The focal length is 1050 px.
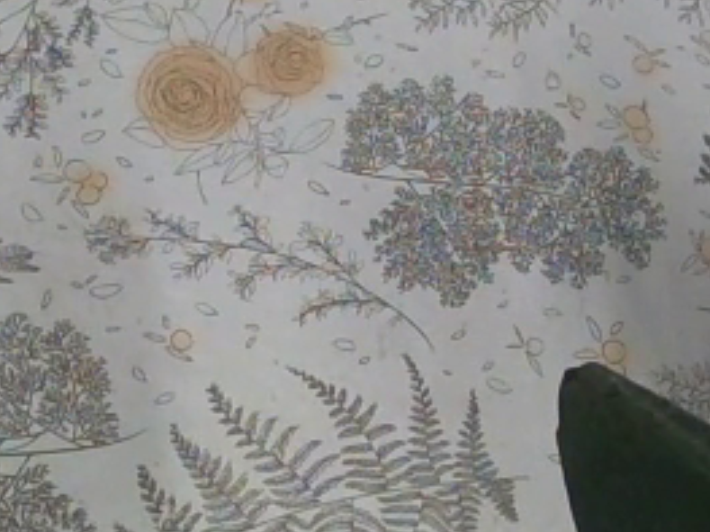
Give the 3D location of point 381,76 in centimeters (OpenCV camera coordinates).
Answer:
(1.0, -7.3, 41.0)

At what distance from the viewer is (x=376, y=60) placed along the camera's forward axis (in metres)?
0.411

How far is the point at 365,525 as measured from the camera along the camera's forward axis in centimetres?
37.1

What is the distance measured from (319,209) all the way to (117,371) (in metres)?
0.095

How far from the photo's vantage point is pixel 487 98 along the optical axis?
0.418 m

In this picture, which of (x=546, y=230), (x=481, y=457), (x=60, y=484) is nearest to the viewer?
(x=60, y=484)

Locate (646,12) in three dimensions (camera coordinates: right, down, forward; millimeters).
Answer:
(119, -105, 444)

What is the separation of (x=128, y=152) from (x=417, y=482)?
15.8cm

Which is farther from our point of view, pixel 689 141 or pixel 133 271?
pixel 689 141

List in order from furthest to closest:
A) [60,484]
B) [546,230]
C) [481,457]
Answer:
[546,230] → [481,457] → [60,484]

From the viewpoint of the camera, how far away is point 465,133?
413mm

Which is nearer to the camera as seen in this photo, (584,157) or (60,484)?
(60,484)

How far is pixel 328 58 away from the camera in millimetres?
407

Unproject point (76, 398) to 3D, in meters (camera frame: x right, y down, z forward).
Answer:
(-0.096, 0.046, 0.357)

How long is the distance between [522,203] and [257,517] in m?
0.156

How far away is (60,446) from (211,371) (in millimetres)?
58

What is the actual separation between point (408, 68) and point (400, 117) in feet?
0.068

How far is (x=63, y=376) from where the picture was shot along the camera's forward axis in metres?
0.358

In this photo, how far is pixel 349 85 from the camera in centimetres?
40.6

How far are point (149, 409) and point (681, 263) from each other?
0.213m

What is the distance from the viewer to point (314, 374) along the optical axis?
0.378 metres

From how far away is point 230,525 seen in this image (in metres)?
0.360
